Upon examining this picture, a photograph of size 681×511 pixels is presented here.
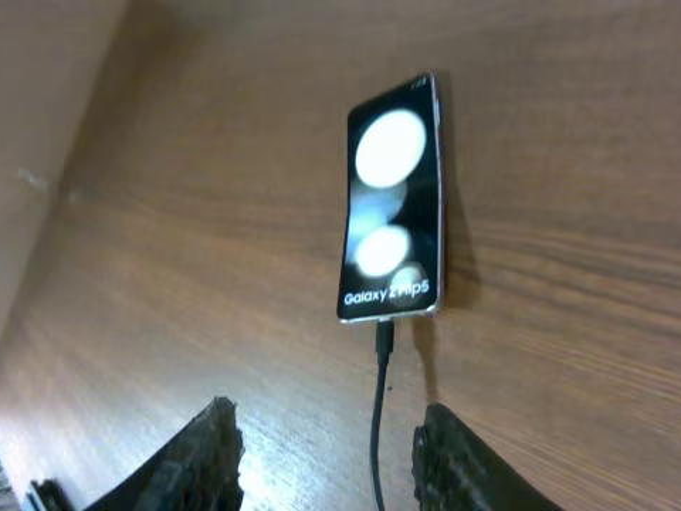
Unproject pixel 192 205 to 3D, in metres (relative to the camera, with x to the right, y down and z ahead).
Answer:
(-0.154, -0.052, 0.475)

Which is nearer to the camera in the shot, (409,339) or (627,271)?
(627,271)

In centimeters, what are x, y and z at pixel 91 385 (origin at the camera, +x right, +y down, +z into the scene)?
(-27.8, 14.5, 50.7)

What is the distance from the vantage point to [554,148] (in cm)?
25.1

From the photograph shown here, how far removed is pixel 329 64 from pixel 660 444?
0.348 meters

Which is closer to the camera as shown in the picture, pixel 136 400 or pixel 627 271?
pixel 627 271

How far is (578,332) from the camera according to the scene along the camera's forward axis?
0.219m

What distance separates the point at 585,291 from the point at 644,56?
0.125 meters

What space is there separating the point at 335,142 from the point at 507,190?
0.150 m

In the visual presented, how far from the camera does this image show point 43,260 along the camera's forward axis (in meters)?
0.724

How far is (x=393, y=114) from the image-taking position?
1.052ft

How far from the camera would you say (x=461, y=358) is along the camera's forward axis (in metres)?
0.251

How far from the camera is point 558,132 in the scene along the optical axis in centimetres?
25.2

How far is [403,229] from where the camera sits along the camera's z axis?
0.286 meters

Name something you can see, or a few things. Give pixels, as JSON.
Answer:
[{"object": "cable", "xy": [376, 418]}]

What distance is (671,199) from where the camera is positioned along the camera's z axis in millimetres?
210

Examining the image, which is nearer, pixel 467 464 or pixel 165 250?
pixel 467 464

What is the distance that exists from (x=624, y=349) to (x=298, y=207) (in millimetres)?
243
